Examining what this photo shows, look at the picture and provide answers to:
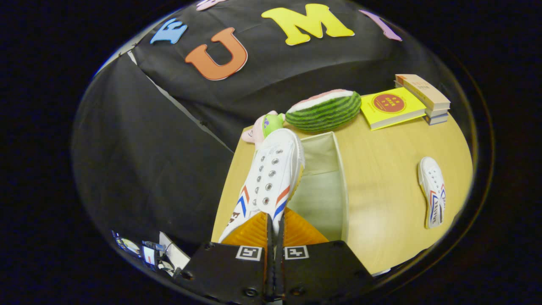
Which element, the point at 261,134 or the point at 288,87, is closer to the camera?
the point at 261,134

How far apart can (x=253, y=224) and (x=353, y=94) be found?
0.534 metres

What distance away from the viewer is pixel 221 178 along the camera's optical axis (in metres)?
0.924

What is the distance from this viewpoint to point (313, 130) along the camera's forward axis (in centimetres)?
48.6

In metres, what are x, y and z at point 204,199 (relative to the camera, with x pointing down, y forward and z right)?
(0.346, 0.766, -0.466)

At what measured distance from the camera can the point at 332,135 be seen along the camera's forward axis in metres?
0.257

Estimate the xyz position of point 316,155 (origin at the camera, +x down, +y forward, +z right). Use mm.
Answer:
(3, 317, 100)

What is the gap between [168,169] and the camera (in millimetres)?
613

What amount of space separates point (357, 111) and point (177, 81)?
0.969m

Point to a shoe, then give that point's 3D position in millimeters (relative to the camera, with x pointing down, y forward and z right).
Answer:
(271, 178), at (32, 151, -4)

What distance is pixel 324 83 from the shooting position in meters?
0.545

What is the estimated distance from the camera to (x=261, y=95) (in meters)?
0.645

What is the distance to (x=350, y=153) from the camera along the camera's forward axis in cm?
39.1

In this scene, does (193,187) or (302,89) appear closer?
(302,89)

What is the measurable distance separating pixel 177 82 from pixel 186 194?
80.0 cm

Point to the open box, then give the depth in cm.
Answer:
[325, 186], 35.3 cm

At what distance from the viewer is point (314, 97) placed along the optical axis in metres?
0.428

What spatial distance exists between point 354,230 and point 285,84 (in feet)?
2.329

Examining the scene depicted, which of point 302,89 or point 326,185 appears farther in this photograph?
point 302,89
